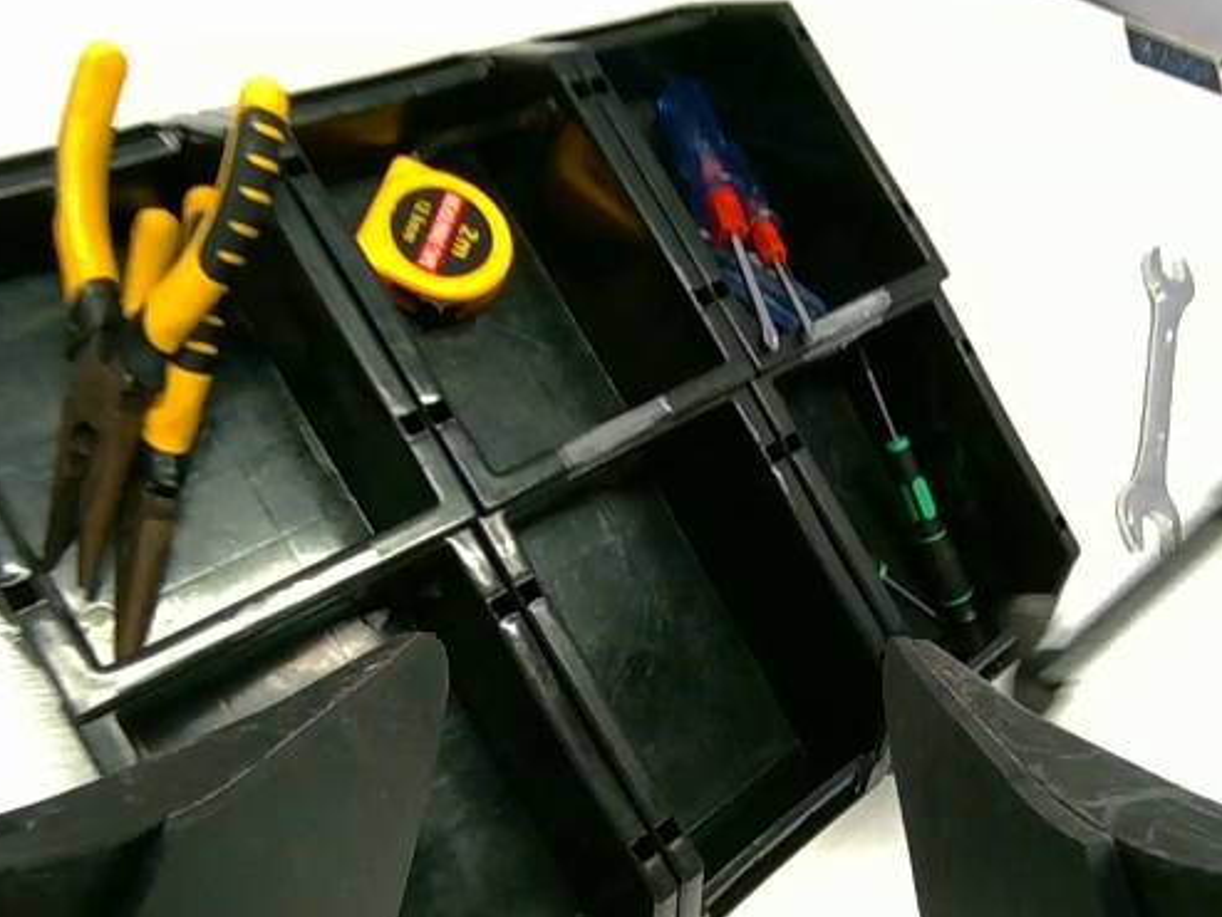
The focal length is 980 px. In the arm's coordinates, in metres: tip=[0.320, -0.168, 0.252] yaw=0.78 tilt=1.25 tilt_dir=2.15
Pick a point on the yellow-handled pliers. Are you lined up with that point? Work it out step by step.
Yellow-handled pliers: pixel (145, 343)
Spot straight below the gripper: (352, 771)
Offset right in the image: about -0.084 m
Offset up in the image: about 0.116 m
Image right, in the arm's axes = (cos(yaw), sin(yaw)) = (cos(0.78), sin(0.78)) = (0.711, 0.703)
Image up, in the arm's axes = (-sin(yaw), cos(yaw)) = (-0.703, 0.711)
Move = offset right * image right + offset up * image up = -0.084 * (0.711, 0.703) + 0.116 * (-0.703, 0.711) = (-0.141, 0.023) m
New position = tip + move = (0.320, -0.168) + (-0.141, 0.023) = (0.179, -0.145) m
Length of the move = sqrt((-0.141)^2 + 0.023^2) = 0.143 m
Lined up (within 0.02 m)? 0.143 >= 0.02, so no
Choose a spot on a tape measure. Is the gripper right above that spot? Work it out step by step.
Tape measure: pixel (435, 224)
Spot straight below the gripper: (352, 771)
Offset right in the image: about 0.002 m
Offset up in the image: about 0.205 m
Image right, in the arm's axes = (cos(yaw), sin(yaw)) = (cos(0.78), sin(0.78)) = (0.711, 0.703)
Image up, in the arm's axes = (-sin(yaw), cos(yaw)) = (-0.703, 0.711)
Move = offset right * image right + offset up * image up = 0.002 * (0.711, 0.703) + 0.205 * (-0.703, 0.711) = (-0.143, 0.147) m
New position = tip + move = (0.320, -0.168) + (-0.143, 0.147) = (0.177, -0.021) m
Length of the move = sqrt((-0.143)^2 + 0.147^2) = 0.205 m
Lined up (within 0.02 m)? 0.205 >= 0.02, so no
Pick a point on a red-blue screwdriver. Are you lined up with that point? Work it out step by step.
Red-blue screwdriver: pixel (727, 206)
Spot straight below the gripper: (352, 771)
Offset right in the image: about 0.111 m
Offset up in the image: about 0.228 m
Image right, in the arm's axes = (cos(yaw), sin(yaw)) = (cos(0.78), sin(0.78)) = (0.711, 0.703)
Image up, in the arm's axes = (-sin(yaw), cos(yaw)) = (-0.703, 0.711)
Move = offset right * image right + offset up * image up = 0.111 * (0.711, 0.703) + 0.228 * (-0.703, 0.711) = (-0.081, 0.240) m
New position = tip + move = (0.320, -0.168) + (-0.081, 0.240) = (0.239, 0.072) m
Length of the move = sqrt((-0.081)^2 + 0.240^2) = 0.253 m
Lined up (within 0.02 m)? 0.253 >= 0.02, so no
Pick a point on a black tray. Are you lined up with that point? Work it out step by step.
Black tray: pixel (591, 442)
Spot straight below the gripper: (352, 771)
Offset right in the image: about 0.049 m
Offset up in the image: about 0.102 m
Image right, in the arm's axes = (cos(yaw), sin(yaw)) = (cos(0.78), sin(0.78)) = (0.711, 0.703)
Image up, in the arm's axes = (-sin(yaw), cos(yaw)) = (-0.703, 0.711)
Move = offset right * image right + offset up * image up = 0.049 * (0.711, 0.703) + 0.102 * (-0.703, 0.711) = (-0.037, 0.107) m
New position = tip + move = (0.320, -0.168) + (-0.037, 0.107) = (0.283, -0.061) m
Length of the move = sqrt((-0.037)^2 + 0.107^2) = 0.113 m
Lined up (within 0.02 m)? 0.113 >= 0.02, so no
